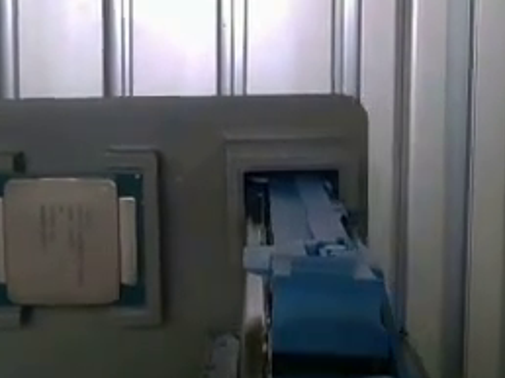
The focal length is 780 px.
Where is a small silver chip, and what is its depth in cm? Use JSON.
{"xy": [61, 234], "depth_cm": 24.8}
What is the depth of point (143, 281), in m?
0.251
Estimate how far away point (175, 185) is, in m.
0.252
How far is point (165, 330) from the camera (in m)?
0.255
